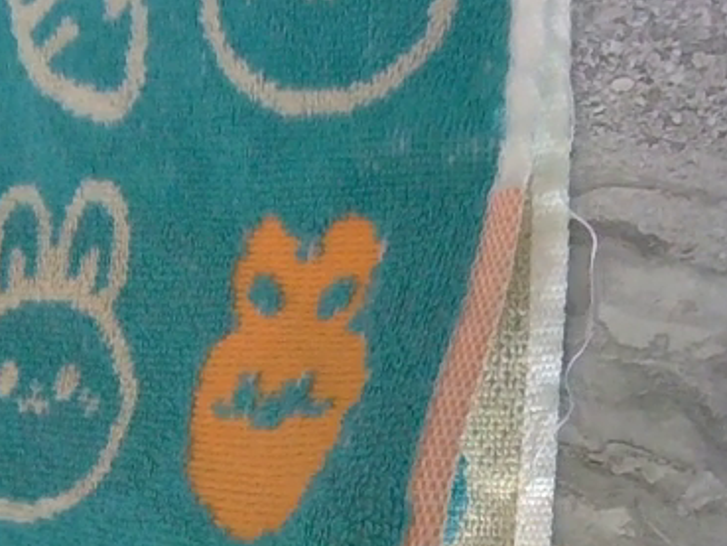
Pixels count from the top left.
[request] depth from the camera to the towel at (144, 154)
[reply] Around 15.8 centimetres
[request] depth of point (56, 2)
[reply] Around 16.9 centimetres
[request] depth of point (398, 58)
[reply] Around 14.1 centimetres
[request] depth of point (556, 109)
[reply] Around 13.4 centimetres
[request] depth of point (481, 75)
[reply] Around 13.7 centimetres
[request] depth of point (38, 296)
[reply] Around 16.5 centimetres
